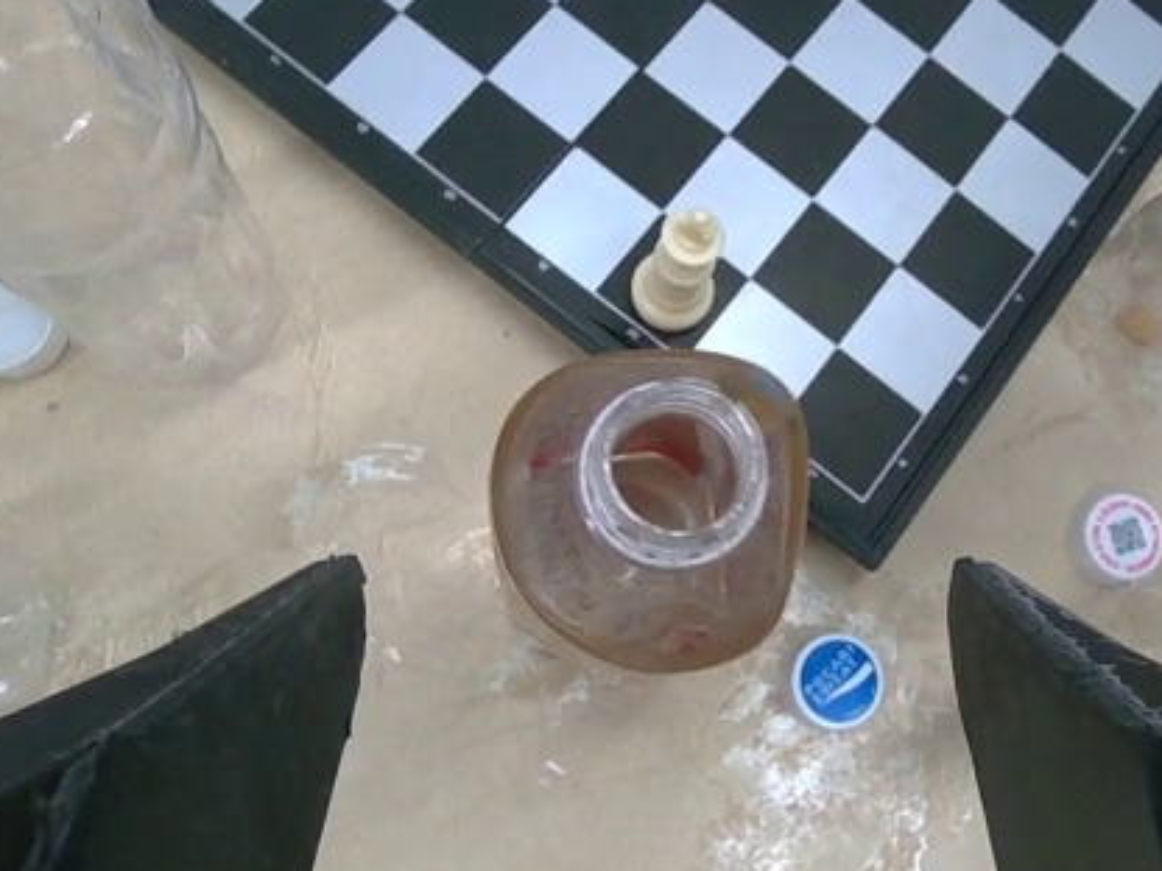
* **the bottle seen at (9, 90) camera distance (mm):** 192
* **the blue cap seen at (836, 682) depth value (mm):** 330
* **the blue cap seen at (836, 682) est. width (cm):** 2.9
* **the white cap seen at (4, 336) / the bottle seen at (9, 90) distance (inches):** 6.2
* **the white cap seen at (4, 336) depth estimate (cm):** 31.9
